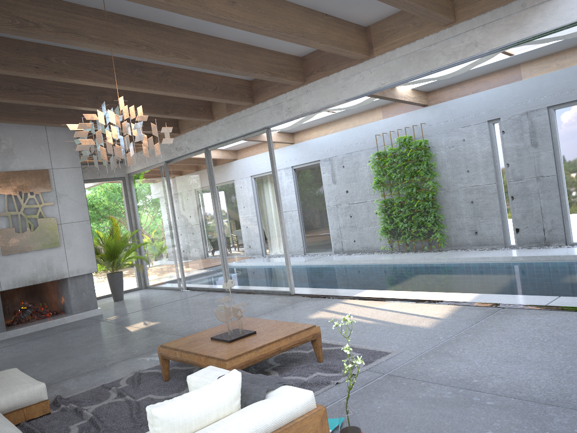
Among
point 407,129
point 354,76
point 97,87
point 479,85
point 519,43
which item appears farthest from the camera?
point 407,129

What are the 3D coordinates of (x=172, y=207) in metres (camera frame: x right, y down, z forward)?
(-2.43, -0.19, 10.48)

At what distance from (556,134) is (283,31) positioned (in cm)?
593

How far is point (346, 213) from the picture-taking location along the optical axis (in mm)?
12532

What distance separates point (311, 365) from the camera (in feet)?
14.5

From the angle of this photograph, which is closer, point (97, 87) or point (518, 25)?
point (518, 25)

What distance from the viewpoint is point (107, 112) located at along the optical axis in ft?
12.7

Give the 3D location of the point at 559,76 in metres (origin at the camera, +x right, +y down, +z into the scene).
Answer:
(4.67, -2.41, 8.60)

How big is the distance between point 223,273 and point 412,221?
169 inches

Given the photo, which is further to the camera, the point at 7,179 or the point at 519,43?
the point at 7,179

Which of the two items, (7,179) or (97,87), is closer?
(97,87)

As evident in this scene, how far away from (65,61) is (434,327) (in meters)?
5.26

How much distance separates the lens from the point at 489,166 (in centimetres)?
970

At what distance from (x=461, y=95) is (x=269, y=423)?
361 inches

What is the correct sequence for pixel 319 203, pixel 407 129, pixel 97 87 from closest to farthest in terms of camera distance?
pixel 97 87, pixel 407 129, pixel 319 203

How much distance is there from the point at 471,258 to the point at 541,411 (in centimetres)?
643

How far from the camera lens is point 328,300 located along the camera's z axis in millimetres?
7278

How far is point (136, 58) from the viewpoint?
6.64 meters

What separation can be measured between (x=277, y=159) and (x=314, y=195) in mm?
1652

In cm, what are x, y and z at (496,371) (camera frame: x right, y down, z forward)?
(154, 115, 372)

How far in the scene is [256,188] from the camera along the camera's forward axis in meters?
8.49

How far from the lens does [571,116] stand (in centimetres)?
862

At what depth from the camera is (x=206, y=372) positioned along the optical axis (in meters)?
3.04
